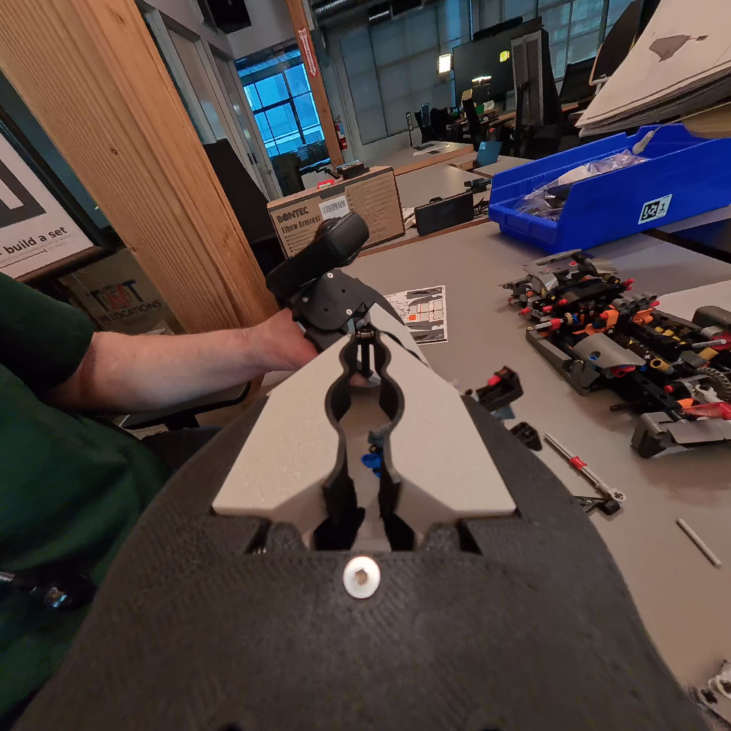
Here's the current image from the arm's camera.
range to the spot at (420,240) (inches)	27.5
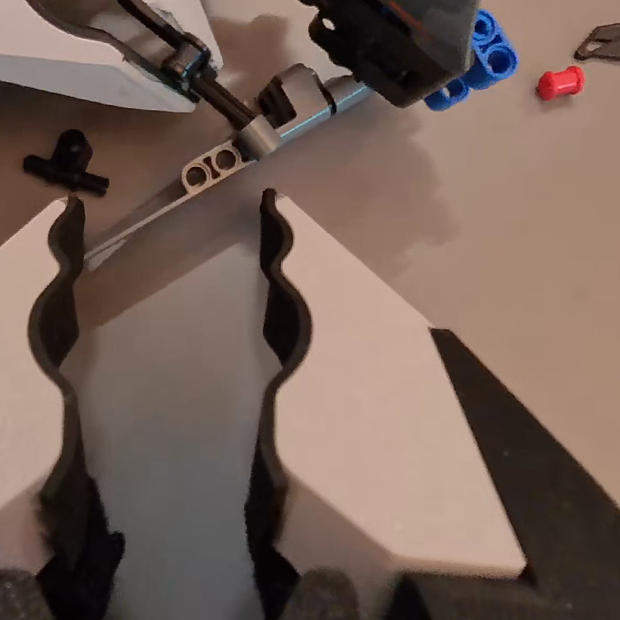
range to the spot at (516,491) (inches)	3.1
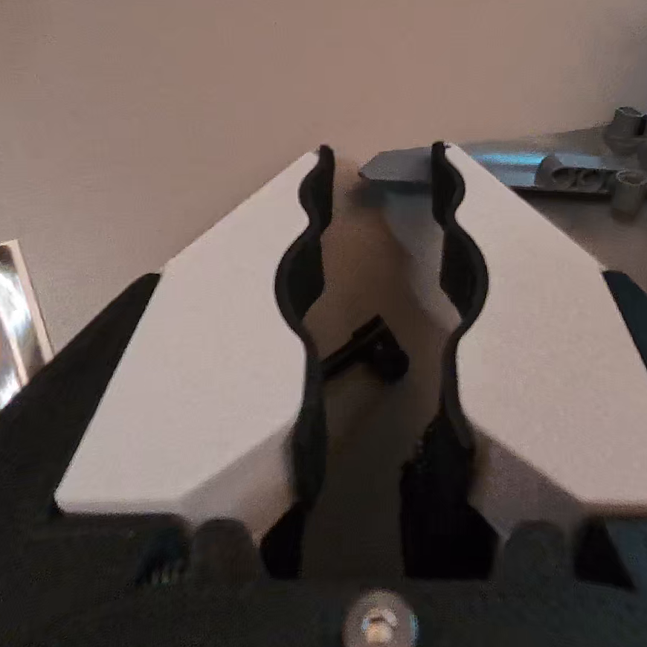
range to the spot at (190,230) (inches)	6.0
